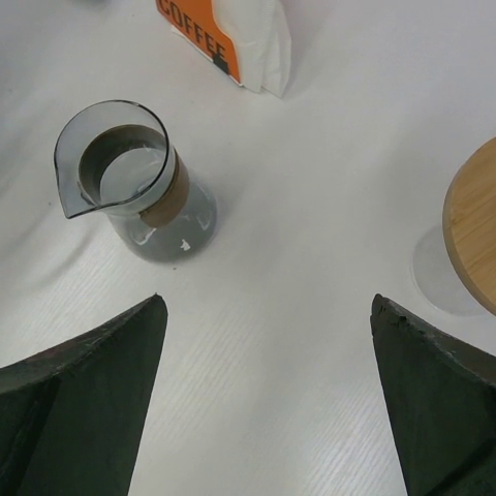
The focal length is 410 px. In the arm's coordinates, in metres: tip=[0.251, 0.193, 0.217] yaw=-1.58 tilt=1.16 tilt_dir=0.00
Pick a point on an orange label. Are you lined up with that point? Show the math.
Orange label: at (188, 23)
Going straight down, the gripper lands at: (275, 342)
Offset right in the picture ~ -0.085 m
Offset up in the picture ~ 0.297 m
Picture right, in the arm's axes = (cos(yaw), sin(yaw)) = (cos(-1.58), sin(-1.58)) = (-0.009, -1.000)
Picture up, in the arm's axes = (-sin(yaw), cos(yaw)) = (1.000, -0.009)
Move = offset right * picture right + offset up * picture up = -0.085 * (-0.009, -1.000) + 0.297 * (1.000, -0.009) = (0.298, 0.082) m
Target = tip + move = (0.251, 0.193) + (0.298, 0.082) = (0.549, 0.275) m
Length of the move = sqrt(0.298**2 + 0.082**2) = 0.309 m
Lined up (within 0.02 m)? 0.309 >= 0.02, so no
